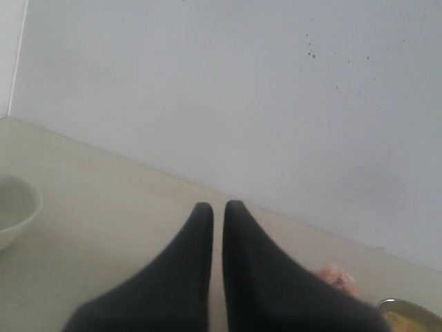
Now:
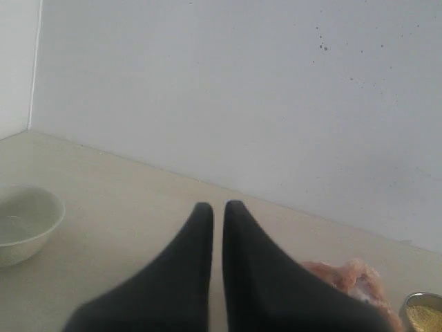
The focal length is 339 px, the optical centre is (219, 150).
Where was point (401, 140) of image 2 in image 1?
[381, 149]
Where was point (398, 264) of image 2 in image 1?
[371, 270]
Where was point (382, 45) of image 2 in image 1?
[368, 56]
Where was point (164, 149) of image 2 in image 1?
[148, 145]
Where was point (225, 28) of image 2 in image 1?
[216, 28]
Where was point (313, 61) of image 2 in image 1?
[301, 67]
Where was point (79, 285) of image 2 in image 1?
[53, 279]
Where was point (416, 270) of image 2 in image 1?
[389, 276]
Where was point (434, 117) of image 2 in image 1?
[413, 129]
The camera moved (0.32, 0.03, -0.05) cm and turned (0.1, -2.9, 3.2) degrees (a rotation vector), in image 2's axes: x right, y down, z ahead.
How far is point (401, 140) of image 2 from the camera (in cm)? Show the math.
Same point in image 1: (381, 149)
Lens distortion: small
Without the rotation = (381, 149) rotated by (-0.1, 2.9, -3.2) degrees = (402, 140)
Disparity in x = 402 - 401 = 1 px, too small to triangulate
Depth ≈ 65.0 cm
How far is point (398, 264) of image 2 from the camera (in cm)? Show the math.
Same point in image 1: (371, 270)
Lens distortion: small
Without the rotation = (371, 270) rotated by (-0.1, 2.9, -3.2) degrees = (399, 264)
Disparity in x = 399 - 398 = 1 px, too small to triangulate
Depth ≈ 61.8 cm
